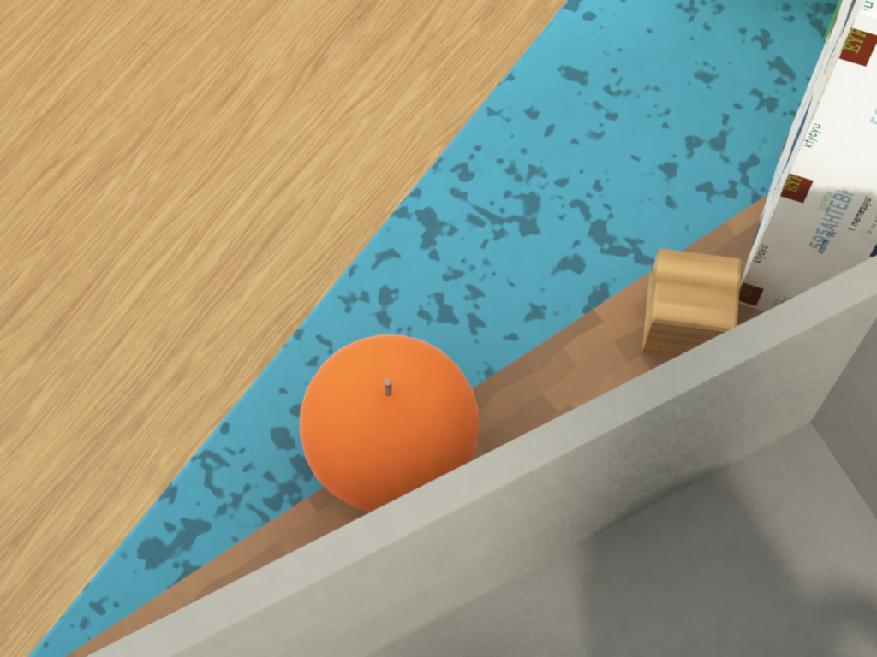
* **distance to the surface at [39, 511] minus distance to the surface at [318, 408]:** 99.1 centimeters.
* **the block @ [689, 301] to the surface at [677, 506] dist:** 7.4 centimeters.
* **the surface at [588, 109] distance from viewpoint:** 64.1 centimeters.
